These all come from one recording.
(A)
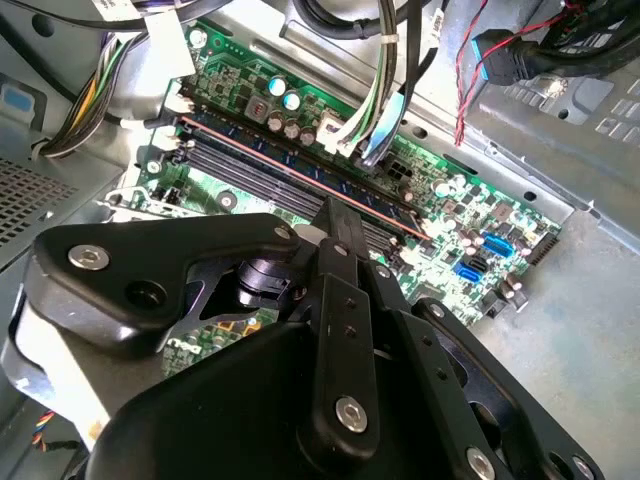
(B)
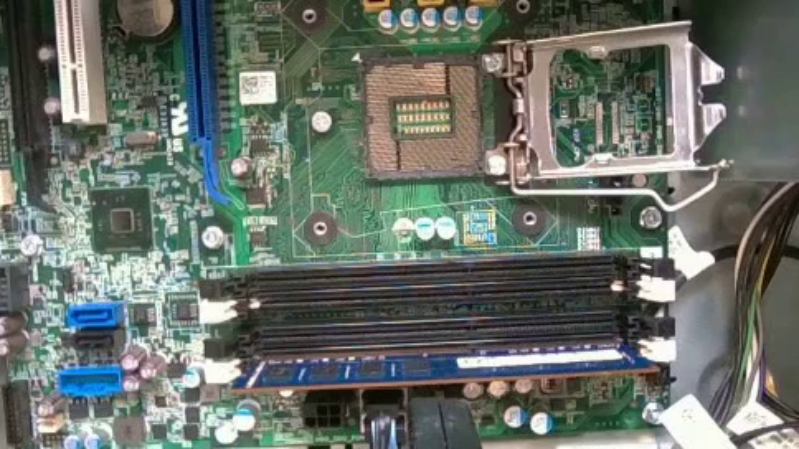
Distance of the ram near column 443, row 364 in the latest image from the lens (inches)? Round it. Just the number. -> 9
